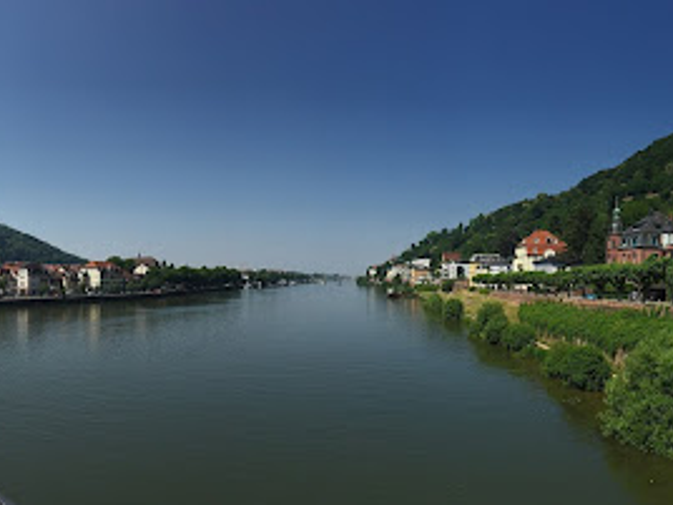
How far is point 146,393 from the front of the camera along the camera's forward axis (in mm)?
33932

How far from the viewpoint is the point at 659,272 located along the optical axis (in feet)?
169

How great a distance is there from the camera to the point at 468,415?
107 feet

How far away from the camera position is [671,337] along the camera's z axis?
33202 millimetres

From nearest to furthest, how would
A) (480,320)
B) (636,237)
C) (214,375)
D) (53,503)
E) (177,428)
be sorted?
(53,503) → (177,428) → (214,375) → (480,320) → (636,237)

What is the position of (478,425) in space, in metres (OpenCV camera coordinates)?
(5.64, 7.37, 31.00)

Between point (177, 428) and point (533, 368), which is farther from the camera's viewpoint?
point (533, 368)

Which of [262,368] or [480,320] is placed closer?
[262,368]

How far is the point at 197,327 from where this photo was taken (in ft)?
224

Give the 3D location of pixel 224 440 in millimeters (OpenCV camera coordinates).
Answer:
(-4435, 7296, 26027)

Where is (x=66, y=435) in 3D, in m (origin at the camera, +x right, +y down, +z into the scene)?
(-10.53, 7.19, 24.95)

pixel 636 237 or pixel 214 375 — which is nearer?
pixel 214 375

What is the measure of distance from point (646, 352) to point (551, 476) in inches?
266

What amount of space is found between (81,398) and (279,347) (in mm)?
23586

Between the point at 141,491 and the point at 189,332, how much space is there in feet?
143

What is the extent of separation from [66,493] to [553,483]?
15.5 m

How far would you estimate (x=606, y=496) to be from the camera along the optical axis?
75.7ft

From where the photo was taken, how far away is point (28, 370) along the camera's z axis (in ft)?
126

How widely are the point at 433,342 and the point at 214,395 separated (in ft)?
93.8

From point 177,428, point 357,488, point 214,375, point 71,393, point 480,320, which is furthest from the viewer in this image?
point 480,320

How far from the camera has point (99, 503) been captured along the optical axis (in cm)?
1895

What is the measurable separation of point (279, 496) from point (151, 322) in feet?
181

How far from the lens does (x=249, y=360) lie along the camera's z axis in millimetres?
46454
